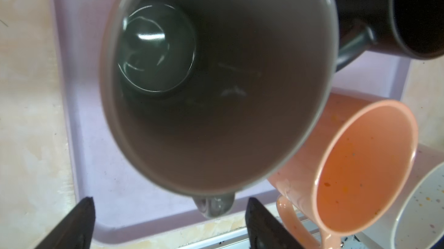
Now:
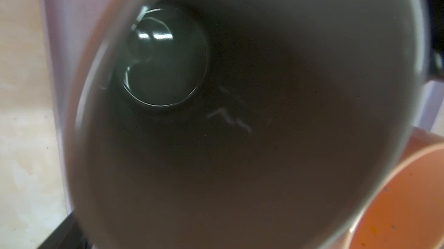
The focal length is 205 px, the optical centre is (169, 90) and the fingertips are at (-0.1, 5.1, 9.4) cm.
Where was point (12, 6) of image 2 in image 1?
[24, 7]
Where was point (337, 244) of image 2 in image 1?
[308, 192]
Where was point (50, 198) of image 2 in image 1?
[58, 182]
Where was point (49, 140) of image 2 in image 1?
[57, 127]
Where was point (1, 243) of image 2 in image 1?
[13, 227]
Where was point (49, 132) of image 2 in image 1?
[57, 119]
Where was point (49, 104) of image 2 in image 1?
[57, 93]
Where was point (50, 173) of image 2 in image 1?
[58, 158]
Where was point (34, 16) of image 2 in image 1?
[43, 14]
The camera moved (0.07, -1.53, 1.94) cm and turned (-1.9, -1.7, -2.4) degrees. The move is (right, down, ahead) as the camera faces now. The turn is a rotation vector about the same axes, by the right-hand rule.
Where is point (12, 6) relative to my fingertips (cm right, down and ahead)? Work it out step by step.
Match in image 1: (24, 7)
Lens distortion: small
With the camera's turn undone = (24, 7) rotated by (1.9, 1.7, 2.4) degrees = (35, -5)
Shift in x = 35 - 12 = 23 px
Pixels from centre = 35 - 169 = -134 px
Depth = (focal length × move right - pixels from centre × move ahead) / shift = (205 × 0.07 - (-134) × 1.94) / 23 = (14.35 - (-259.96)) / 23 = 274.31 / 23 = 11.9 cm
Right of the camera ≈ -9.1 cm
Down from the camera ≈ -4.5 cm
From the fingertips = (right, down, depth) - fingertips = (-9.1, -4.5, 11.9) - (-0.1, 5.1, 9.4) = (-9.0, -9.6, 2.5) cm
Between the fingers? no
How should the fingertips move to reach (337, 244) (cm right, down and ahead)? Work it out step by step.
Match in image 1: (308, 192)
Lens distortion: small
With the camera's turn undone = (308, 192) rotated by (1.9, 1.7, 2.4) degrees = (310, 191)
Shift in y = 191 - 244 = -53 px
Pixels from centre = 191 - 90 = 101 px
Depth = (focal length × move down - pixels from centre × move ahead) / shift = (205 × (-1.53) - 101 × 1.94) / (-53) = (-313.65 - 195.94) / (-53) = -509.59 / (-53) = 9.6 cm
Right of the camera ≈ 7.9 cm
Down from the camera ≈ 6.8 cm
From the fingertips = (right, down, depth) - fingertips = (7.9, 6.8, 9.6) - (-0.1, 5.1, 9.4) = (8.0, 1.7, 0.2) cm
Between the fingers? no
